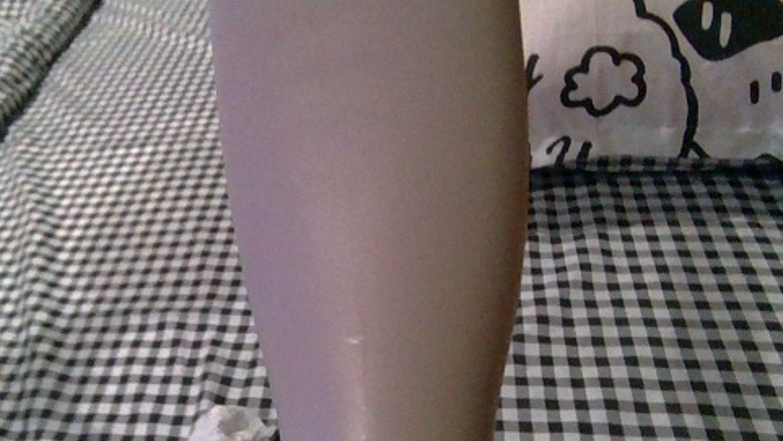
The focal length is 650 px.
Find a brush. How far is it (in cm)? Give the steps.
Position in the image: (358, 213)
Endpoints: (249, 286), (521, 263)
Apparent span = √((521 - 249)² + (286 - 263)²) = 273 px
Physical span ≈ 3.3 cm
Distance from the camera = focal length × physical span / apparent span = 650 × 3.3 / 273 = 7.9 cm
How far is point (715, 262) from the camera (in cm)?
55.7
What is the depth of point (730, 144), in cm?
56.7
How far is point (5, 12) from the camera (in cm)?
121.1
